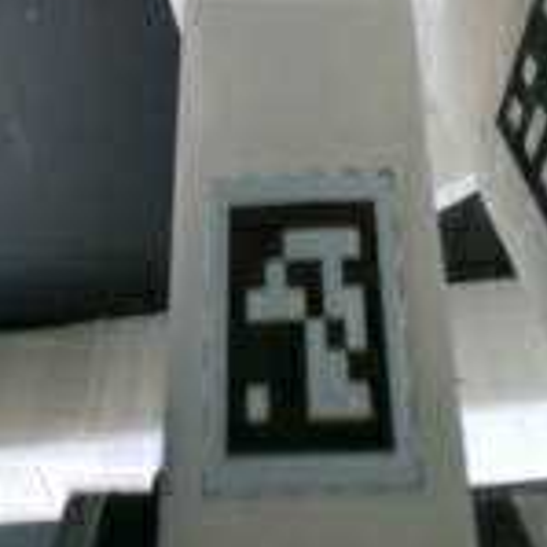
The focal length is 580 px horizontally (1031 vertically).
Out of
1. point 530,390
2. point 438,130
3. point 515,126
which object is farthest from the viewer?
point 530,390

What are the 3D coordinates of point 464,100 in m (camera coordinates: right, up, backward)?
(0.039, 0.020, -0.119)

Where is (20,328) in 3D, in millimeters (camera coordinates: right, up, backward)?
(-90, -11, -205)

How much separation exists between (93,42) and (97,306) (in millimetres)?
58

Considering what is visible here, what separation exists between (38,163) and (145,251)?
3.6 cm

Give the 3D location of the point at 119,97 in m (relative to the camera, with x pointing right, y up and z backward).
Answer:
(-0.046, 0.029, -0.170)

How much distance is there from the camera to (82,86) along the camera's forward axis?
169 millimetres

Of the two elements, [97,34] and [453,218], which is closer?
[97,34]

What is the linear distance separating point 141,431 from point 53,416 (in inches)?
1.20

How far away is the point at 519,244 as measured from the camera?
105 mm

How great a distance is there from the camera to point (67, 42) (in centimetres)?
16.3

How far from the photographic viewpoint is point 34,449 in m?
0.182

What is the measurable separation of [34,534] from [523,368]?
0.646 ft

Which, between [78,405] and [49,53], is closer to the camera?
[49,53]

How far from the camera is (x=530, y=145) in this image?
10.1 cm

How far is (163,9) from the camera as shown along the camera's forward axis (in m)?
0.159

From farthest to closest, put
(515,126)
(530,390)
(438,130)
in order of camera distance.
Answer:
(530,390)
(438,130)
(515,126)

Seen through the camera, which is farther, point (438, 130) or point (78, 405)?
point (78, 405)

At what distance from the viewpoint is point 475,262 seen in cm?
18.9

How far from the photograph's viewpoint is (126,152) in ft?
0.580

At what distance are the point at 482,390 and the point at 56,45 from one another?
136mm

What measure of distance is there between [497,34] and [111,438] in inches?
5.04

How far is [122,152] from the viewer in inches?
6.96
